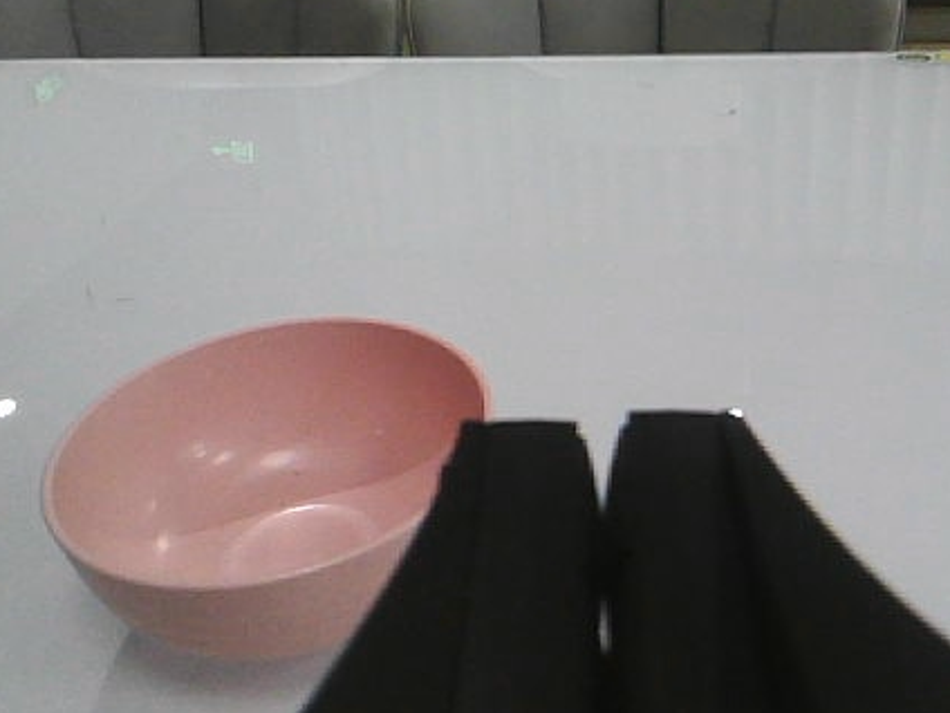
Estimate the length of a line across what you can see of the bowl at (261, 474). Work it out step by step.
True span ~ 13.2 cm
Edge pixels: (150, 633), (338, 319)
Span in the image = sqrt((338 - 150)**2 + (633 - 319)**2) = 366 px
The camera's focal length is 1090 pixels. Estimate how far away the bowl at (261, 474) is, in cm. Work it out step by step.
Distance = focal length * true span / span in the image = 1090 * 13.2 / 366 = 39.3 cm
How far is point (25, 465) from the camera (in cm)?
44.6
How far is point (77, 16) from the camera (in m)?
1.207
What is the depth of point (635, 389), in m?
0.473
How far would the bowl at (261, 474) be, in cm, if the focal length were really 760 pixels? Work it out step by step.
Distance = focal length * true span / span in the image = 760 * 13.2 / 366 = 27.4 cm
